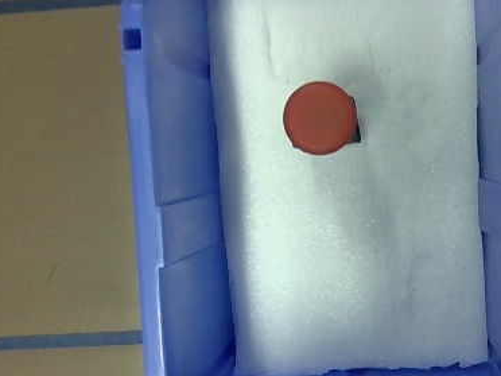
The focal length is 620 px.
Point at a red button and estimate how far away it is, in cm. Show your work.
Position in the image: (319, 116)
Endpoints: (283, 117), (356, 117)
Size in pixels = 356 − 283 = 73 px
Actual size ≈ 3.8 cm
Distance from the camera = focal length × actual size / size in pixels = 620 × 3.8 / 73 = 32.3 cm
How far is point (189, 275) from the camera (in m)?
0.345
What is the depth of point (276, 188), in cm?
40.6
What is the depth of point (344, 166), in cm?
40.4
